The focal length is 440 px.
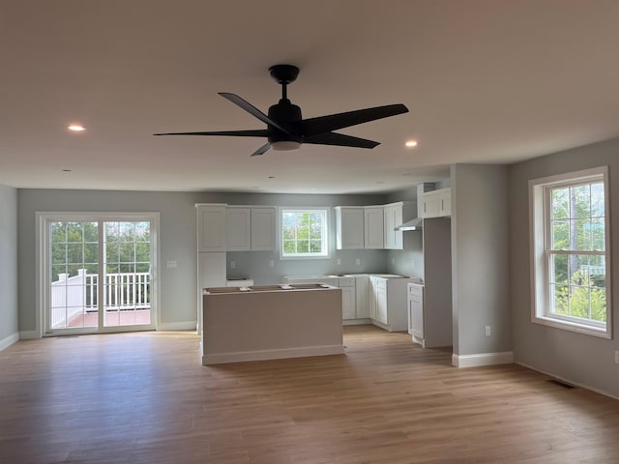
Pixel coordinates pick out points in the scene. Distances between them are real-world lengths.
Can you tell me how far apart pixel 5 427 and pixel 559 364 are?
212 inches

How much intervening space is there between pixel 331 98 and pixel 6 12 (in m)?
1.70

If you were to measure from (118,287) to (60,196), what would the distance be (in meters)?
1.79

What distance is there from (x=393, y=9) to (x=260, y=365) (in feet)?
15.3

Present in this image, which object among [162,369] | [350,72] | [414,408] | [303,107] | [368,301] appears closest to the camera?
[350,72]

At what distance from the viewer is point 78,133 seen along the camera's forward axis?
3.61m

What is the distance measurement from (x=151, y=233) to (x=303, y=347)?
143 inches

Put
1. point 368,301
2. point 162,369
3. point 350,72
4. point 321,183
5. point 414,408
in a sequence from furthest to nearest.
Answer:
point 368,301, point 321,183, point 162,369, point 414,408, point 350,72

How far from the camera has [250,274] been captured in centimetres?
827

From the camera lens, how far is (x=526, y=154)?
4.78 m

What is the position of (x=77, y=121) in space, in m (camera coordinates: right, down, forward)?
(-1.69, -0.81, 3.24)

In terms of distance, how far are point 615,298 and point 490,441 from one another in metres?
1.93

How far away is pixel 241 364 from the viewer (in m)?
5.59

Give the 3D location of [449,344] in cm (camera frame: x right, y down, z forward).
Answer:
(203, 164, 643)

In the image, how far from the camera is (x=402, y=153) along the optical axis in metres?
4.66

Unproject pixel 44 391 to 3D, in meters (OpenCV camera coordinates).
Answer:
(-2.77, 1.66, 4.62)

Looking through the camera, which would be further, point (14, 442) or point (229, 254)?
point (229, 254)

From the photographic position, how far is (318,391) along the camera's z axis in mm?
4535

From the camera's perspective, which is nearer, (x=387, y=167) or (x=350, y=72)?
(x=350, y=72)

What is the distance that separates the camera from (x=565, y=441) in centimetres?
336

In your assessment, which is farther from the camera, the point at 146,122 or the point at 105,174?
the point at 105,174

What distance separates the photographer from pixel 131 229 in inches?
306

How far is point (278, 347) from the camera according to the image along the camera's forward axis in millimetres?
5898
